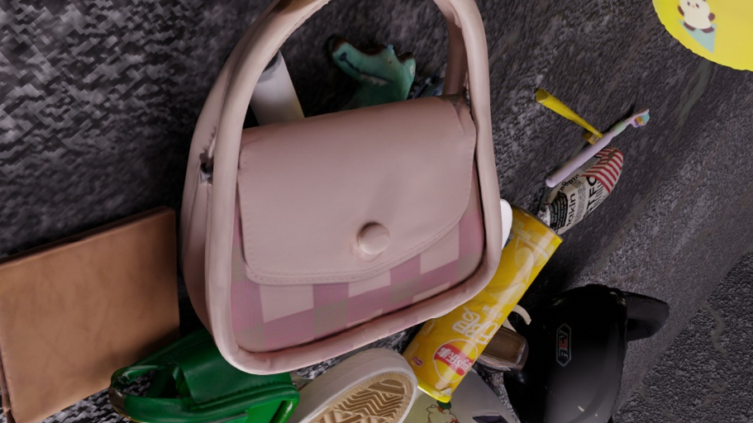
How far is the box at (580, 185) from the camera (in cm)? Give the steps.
Edges: (539, 218), (623, 154)
Physical span parallel to the image plane ≈ 12.5 cm
Span in the image = √((623 - 539)² + (218 - 154)²) = 106 px
Focal length ≈ 760 px
Distance = focal length × physical span / span in the image = 760 × 12.5 / 106 = 89.6 cm
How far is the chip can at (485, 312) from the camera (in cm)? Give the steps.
Edges: (539, 218), (419, 388)
Physical span parallel to the image plane ≈ 21.9 cm
Span in the image = √((539 - 419)² + (388 - 218)²) = 208 px
Distance = focal length × physical span / span in the image = 760 × 21.9 / 208 = 80.0 cm
